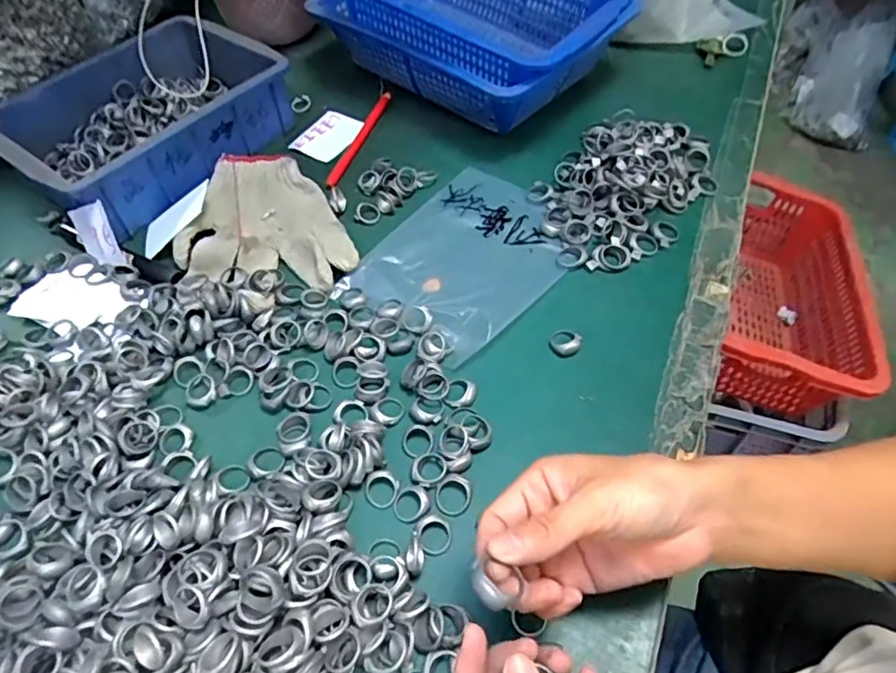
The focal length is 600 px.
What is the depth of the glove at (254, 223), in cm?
52.3
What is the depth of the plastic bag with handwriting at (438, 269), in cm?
50.7
